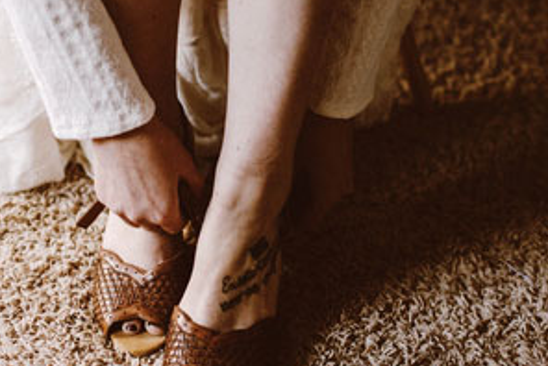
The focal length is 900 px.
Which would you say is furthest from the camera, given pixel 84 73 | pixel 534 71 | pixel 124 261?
pixel 534 71

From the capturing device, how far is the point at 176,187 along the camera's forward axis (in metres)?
0.78

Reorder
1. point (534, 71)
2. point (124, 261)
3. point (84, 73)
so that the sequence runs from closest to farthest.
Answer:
point (84, 73), point (124, 261), point (534, 71)

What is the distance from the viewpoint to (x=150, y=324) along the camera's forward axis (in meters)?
0.83

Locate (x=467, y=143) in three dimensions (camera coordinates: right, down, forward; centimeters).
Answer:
(22, -5, 106)

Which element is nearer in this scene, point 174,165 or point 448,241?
point 174,165

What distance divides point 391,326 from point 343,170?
0.15 metres

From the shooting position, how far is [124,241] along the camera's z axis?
0.83m

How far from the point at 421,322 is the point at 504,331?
3.0 inches

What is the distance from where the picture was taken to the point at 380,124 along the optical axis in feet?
3.56

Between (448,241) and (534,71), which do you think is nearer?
(448,241)

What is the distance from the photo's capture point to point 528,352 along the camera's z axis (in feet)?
2.79

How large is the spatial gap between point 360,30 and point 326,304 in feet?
0.88

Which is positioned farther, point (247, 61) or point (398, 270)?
point (398, 270)

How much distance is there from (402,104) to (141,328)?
47cm

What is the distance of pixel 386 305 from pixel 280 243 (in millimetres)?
122

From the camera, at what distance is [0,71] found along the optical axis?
869mm

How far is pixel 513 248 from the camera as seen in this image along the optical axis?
37.3 inches

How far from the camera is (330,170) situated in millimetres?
879

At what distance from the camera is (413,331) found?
0.86 meters

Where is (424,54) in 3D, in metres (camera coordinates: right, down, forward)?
(0.20, -0.17, 1.19)

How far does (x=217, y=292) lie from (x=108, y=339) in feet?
0.41

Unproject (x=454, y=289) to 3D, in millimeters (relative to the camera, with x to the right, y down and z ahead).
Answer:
(176, 104, 903)
